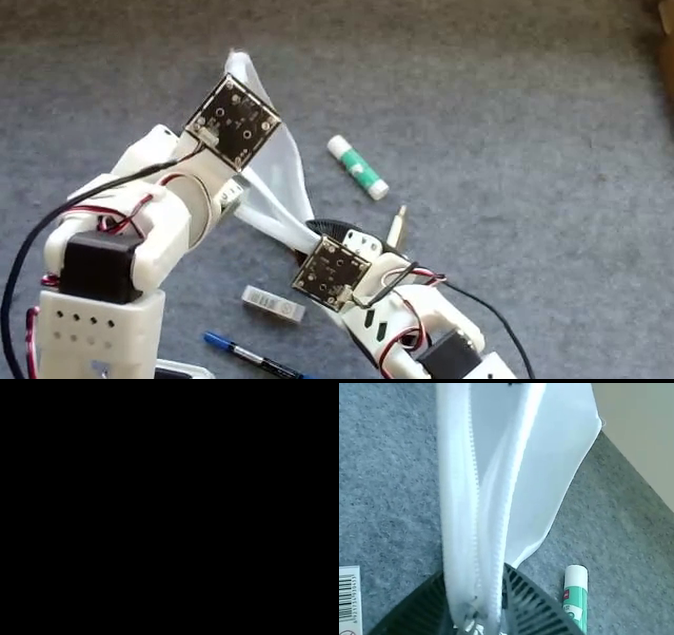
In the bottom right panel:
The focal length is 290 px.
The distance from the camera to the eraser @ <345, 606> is 6.7 inches.
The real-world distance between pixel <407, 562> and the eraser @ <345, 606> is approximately 2.1 inches.
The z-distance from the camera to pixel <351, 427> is 10.2 inches.
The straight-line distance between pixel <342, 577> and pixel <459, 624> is 4.5 inches.
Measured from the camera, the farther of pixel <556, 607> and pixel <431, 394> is pixel <431, 394>.
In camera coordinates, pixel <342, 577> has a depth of 7.0 inches.
